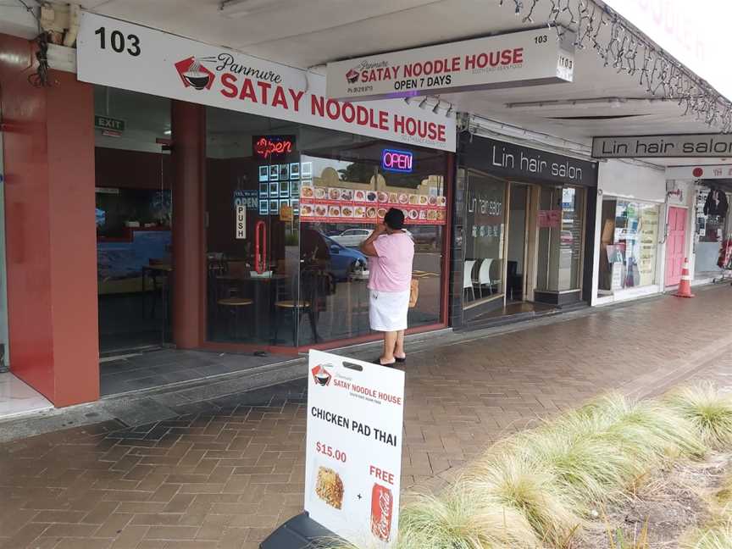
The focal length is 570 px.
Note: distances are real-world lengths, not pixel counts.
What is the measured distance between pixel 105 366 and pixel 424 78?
439 centimetres

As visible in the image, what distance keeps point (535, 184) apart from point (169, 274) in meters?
7.25

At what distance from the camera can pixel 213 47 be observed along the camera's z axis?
561cm

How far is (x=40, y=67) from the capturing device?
14.6 ft

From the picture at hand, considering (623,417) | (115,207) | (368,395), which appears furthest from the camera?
(115,207)

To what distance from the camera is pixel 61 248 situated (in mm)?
4633

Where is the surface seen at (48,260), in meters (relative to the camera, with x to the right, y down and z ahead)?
(-2.57, -0.11, 4.62)

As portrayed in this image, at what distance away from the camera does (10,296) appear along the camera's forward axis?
5391mm

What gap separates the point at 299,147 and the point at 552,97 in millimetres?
3448

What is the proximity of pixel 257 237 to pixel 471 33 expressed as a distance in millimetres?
3203

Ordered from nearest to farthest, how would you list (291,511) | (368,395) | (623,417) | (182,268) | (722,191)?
(368,395), (291,511), (623,417), (182,268), (722,191)

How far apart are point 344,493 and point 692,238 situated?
57.4ft

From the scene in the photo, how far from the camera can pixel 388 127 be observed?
744 cm

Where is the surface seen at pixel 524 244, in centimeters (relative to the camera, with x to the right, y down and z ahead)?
(330, -63, 1195)

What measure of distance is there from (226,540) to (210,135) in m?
4.87

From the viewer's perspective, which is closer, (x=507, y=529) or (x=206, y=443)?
(x=507, y=529)

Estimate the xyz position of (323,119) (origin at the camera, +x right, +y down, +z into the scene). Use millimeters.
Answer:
(-496, -1804, 6633)

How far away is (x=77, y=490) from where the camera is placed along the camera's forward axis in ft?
11.6

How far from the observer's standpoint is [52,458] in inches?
155

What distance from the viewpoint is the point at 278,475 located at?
382 centimetres

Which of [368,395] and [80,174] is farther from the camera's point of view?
[80,174]

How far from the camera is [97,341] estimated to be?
4.97 metres
